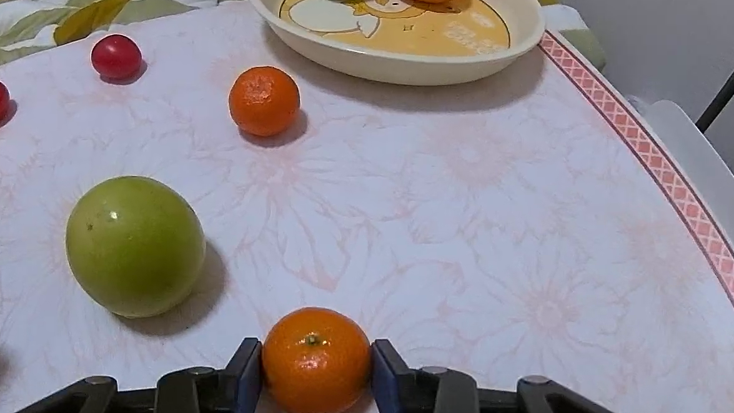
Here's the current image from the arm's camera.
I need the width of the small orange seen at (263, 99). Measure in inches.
Roughly 1.4 inches
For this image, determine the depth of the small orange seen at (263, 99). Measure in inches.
Roughly 8.6 inches
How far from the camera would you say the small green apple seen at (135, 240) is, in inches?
Roughly 5.8 inches
